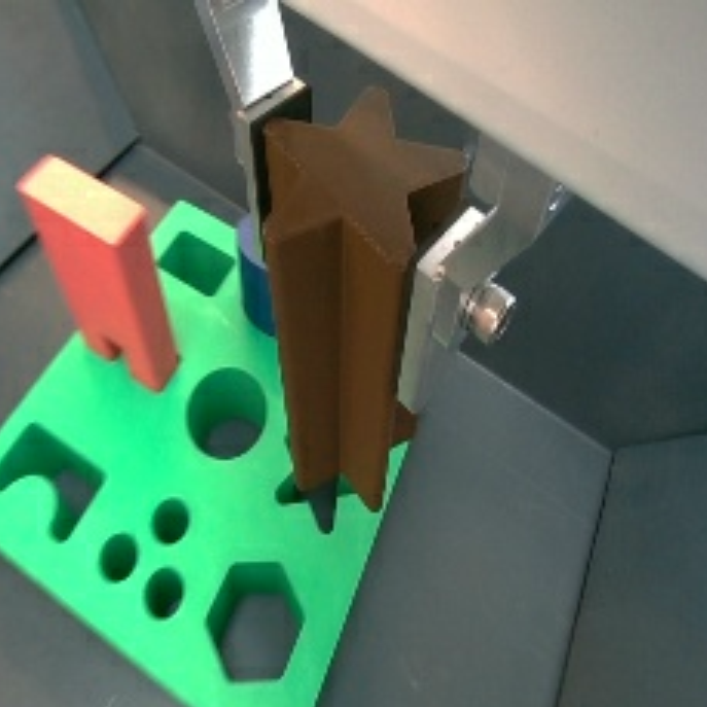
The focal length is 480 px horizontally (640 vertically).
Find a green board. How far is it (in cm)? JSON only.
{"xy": [155, 520], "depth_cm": 28.7}
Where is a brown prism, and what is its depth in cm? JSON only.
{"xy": [353, 202], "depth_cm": 11.8}
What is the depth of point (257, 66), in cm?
13.2
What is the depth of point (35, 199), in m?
0.243
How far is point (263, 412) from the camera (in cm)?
33.5
